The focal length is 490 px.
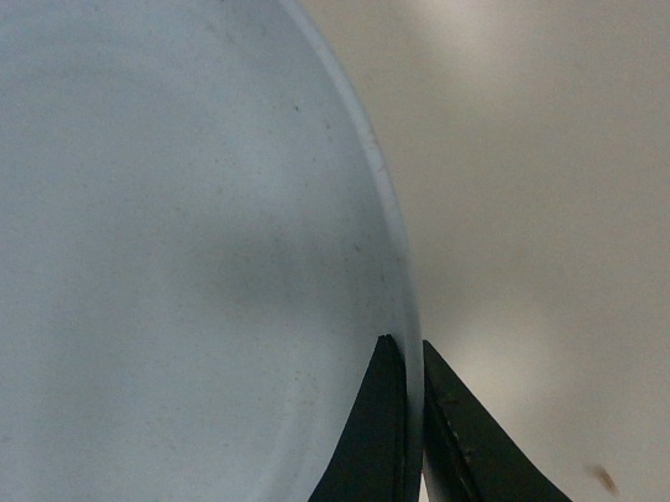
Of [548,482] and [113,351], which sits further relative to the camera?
[113,351]

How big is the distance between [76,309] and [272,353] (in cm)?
5.9

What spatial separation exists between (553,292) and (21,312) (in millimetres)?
151

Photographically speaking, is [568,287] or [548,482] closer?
[548,482]

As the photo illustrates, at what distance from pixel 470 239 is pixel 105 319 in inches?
4.05

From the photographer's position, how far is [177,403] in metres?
0.128

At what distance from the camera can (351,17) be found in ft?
0.457

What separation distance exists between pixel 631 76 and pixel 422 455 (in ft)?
0.383

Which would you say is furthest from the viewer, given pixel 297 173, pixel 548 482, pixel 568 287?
pixel 568 287

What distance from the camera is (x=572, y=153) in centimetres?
13.5

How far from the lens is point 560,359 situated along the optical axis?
0.138m

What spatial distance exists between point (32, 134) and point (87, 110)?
0.062 ft

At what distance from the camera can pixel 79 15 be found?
13.1 cm

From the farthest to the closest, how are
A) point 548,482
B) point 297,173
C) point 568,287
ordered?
point 568,287 → point 297,173 → point 548,482

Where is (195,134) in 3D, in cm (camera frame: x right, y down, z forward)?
(-3.5, -2.9, 12.4)

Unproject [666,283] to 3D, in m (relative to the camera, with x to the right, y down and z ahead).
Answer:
(0.091, 0.009, 0.133)

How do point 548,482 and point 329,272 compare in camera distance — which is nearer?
point 548,482

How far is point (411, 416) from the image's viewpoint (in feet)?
0.276

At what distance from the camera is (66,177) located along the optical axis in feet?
0.443

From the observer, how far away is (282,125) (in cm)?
11.6

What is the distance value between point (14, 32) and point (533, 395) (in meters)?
0.180

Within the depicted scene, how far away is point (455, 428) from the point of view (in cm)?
7.3

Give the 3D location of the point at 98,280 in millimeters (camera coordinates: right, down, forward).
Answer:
(-64, 8, 133)
